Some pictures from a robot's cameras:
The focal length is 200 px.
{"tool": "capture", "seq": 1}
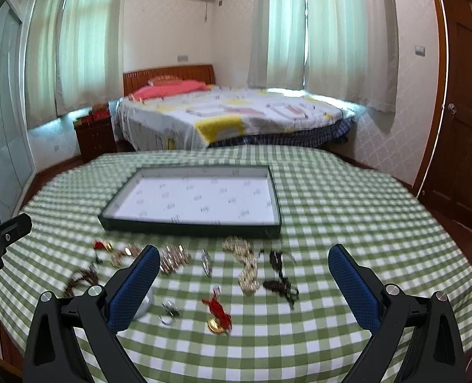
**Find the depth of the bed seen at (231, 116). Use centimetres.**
83.6

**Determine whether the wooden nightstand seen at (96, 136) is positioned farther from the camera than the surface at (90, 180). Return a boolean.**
true

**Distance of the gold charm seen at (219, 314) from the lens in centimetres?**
21.1

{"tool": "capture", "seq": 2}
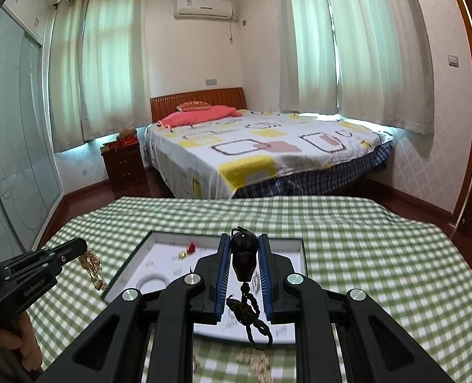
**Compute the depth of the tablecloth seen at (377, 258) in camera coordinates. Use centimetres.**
32.2

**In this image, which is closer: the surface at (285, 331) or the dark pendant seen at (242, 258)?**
dark pendant seen at (242, 258)

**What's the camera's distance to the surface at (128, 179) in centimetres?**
210.2

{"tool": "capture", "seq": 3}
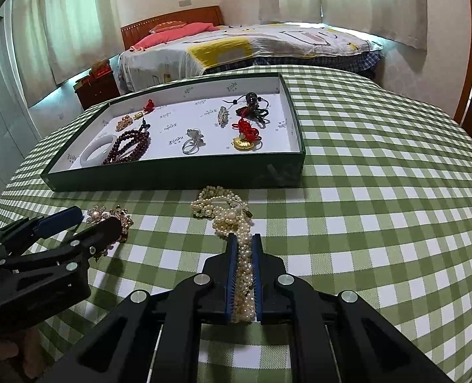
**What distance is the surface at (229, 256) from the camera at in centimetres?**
9.3

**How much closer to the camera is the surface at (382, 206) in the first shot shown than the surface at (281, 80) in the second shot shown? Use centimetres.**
163.4

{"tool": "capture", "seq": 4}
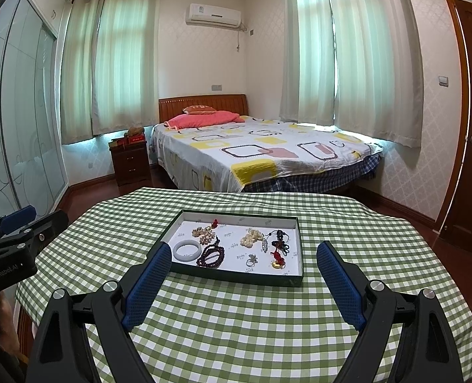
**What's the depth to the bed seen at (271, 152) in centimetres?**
103.1

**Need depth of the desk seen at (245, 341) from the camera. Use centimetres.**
26.1

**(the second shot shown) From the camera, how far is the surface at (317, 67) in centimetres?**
155.5

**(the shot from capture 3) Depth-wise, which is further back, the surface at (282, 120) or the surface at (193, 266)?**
surface at (282, 120)

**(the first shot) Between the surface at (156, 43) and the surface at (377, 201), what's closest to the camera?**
surface at (377, 201)

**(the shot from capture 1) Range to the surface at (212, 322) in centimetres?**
20.2

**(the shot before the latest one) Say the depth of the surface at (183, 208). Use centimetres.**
16.1

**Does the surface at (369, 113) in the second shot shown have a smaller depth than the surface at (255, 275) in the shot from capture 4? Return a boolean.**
false

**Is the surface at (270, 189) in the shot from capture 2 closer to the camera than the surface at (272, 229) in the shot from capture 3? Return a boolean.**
false

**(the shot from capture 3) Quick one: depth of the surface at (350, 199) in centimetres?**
14.5

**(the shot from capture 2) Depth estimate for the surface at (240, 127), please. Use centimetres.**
148.8

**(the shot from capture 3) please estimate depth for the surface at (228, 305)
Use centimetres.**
6.5

